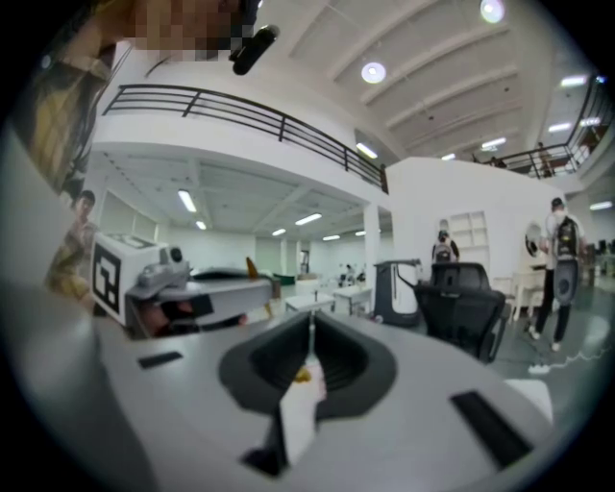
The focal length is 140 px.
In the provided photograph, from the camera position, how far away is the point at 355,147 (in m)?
3.295

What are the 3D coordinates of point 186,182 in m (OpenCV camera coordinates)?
(-2.452, -1.163, 2.203)

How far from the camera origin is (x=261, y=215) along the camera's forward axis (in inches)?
168.54

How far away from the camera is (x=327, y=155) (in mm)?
2681

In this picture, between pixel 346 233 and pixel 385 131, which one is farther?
pixel 346 233

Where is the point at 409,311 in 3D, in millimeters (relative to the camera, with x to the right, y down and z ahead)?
(1499, 1083, 1852)

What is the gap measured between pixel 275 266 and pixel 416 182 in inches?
243.26

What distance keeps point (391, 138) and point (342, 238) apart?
460.4 centimetres

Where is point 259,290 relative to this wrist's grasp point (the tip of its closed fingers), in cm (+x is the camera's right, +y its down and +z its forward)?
(-4.1, -0.8, 1.8)

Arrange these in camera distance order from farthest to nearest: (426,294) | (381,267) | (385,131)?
(385,131)
(381,267)
(426,294)

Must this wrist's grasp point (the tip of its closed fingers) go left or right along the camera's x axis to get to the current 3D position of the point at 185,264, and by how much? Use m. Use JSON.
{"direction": "left", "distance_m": 0.144}

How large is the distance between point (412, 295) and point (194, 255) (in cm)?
682.3

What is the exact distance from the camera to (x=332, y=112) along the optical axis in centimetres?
304.3

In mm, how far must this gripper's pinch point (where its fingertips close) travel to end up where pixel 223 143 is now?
2219

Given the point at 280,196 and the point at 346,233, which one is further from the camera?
the point at 346,233

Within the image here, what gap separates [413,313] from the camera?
71.70 inches

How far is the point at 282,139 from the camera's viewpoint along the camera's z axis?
2.208 metres

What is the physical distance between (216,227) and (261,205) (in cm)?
296.7

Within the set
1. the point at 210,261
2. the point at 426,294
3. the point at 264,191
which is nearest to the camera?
the point at 426,294

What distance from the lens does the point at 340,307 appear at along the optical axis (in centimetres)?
260.7

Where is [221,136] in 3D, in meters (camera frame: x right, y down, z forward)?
(-1.182, -1.364, 1.467)

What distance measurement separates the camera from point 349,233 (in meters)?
6.445

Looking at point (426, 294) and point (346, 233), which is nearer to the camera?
point (426, 294)

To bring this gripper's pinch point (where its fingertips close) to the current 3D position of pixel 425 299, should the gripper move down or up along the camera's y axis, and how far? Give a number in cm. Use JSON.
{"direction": "down", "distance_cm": 28.5}

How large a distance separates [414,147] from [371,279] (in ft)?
18.742

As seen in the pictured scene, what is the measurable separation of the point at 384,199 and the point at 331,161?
1583 millimetres

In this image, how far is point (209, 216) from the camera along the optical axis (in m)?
3.985
